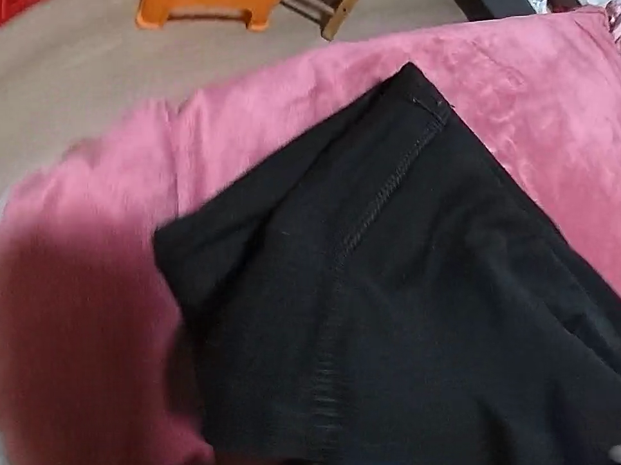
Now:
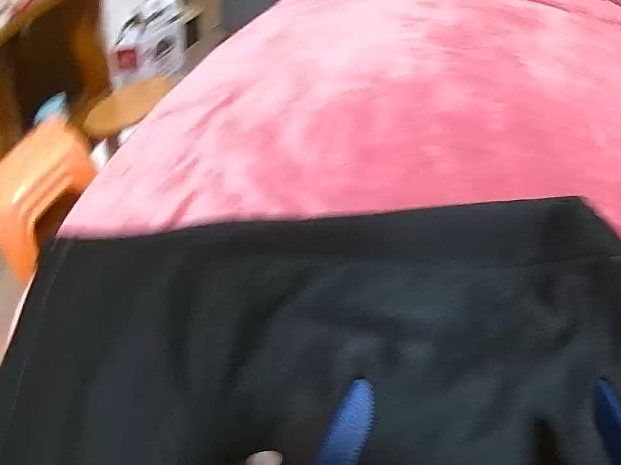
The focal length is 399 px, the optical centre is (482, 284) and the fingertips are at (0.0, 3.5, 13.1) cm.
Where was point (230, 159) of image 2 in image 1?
[522, 154]
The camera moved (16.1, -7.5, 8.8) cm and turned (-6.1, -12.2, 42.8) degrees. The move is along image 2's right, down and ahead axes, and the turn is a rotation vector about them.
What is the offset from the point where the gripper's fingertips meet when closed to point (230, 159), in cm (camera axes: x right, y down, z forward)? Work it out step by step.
Match in image 1: (522, 154)
Lens distortion: too large to triangulate
Estimated depth ≈ 20.9 cm
Right of the camera ≈ -16.2 cm
Down from the camera ≈ -8.0 cm
Offset = (right, down, depth) - fingertips = (-16.2, -8.0, 20.9) - (0.0, 3.5, 13.1) = (-16.2, -11.5, 7.8) cm
Between the fingers? no
